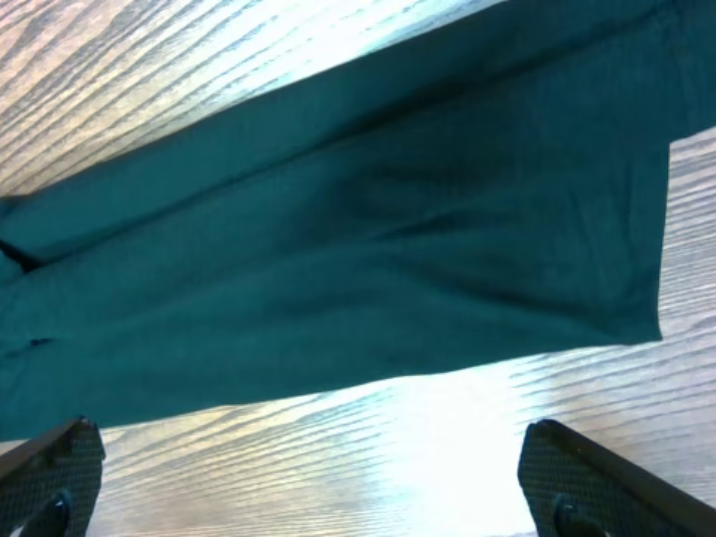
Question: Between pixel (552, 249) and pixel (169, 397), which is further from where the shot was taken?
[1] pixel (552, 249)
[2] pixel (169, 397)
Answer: 2

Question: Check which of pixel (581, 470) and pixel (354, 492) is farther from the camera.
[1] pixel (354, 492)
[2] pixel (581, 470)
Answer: 1

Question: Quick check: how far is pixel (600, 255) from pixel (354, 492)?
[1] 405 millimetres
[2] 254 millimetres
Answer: 2

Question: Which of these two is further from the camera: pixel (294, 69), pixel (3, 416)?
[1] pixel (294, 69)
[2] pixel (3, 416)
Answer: 2

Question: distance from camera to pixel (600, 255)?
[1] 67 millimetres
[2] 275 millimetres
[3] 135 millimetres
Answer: 2

